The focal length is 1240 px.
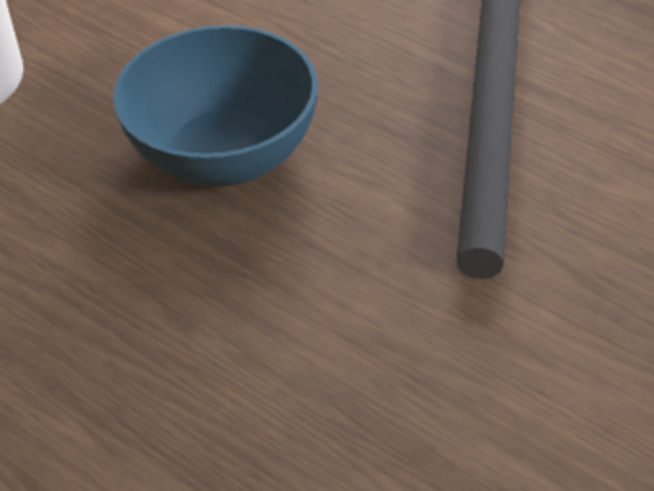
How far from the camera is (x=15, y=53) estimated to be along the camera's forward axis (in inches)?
30.08

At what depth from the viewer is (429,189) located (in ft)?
2.291

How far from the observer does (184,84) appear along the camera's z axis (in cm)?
73.7

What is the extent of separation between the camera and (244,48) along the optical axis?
73.2 centimetres

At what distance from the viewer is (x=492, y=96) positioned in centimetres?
71.2

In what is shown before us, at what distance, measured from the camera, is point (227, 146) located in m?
0.722

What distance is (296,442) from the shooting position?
23.24 inches

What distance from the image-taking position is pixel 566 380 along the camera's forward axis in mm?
606
